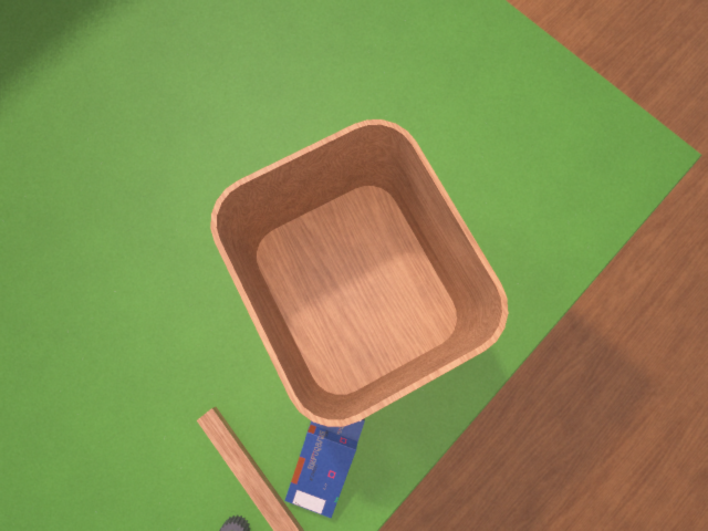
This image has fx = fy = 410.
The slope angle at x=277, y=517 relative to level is 0°.
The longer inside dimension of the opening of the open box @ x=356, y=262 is 20.4 centimeters.
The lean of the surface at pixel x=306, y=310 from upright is 90°.
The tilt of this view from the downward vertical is 10°.
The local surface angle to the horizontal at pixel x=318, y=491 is 22°.
